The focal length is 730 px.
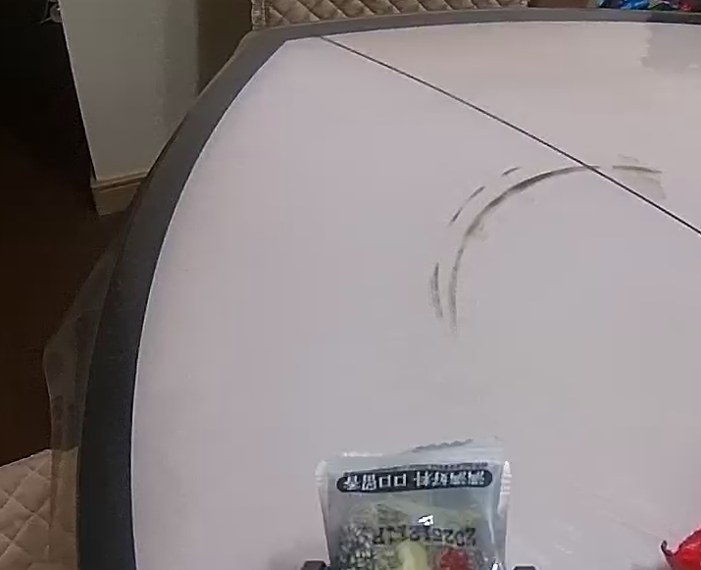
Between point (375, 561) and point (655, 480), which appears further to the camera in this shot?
point (655, 480)

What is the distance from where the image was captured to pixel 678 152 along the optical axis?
374mm

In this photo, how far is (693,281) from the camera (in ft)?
0.994

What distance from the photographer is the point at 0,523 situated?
1.817 feet

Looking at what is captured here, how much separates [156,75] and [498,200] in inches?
44.73

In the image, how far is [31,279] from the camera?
1.327m

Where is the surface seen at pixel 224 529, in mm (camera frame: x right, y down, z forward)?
(-41, 76, 220)

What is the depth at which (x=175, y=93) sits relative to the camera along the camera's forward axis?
4.458 feet

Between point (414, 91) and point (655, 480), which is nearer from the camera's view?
point (655, 480)

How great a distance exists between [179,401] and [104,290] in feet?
0.231

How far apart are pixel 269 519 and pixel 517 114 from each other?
0.867 ft

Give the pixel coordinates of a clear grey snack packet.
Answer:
(412, 527)

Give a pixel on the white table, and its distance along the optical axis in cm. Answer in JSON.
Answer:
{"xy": [539, 331], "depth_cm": 27.9}

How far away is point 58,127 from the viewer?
169.5cm

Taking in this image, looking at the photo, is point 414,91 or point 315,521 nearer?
point 315,521

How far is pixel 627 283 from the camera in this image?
300 mm

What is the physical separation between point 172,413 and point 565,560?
0.470ft

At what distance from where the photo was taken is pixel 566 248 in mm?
313

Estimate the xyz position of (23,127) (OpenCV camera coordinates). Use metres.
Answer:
(-0.834, -0.425, 1.712)
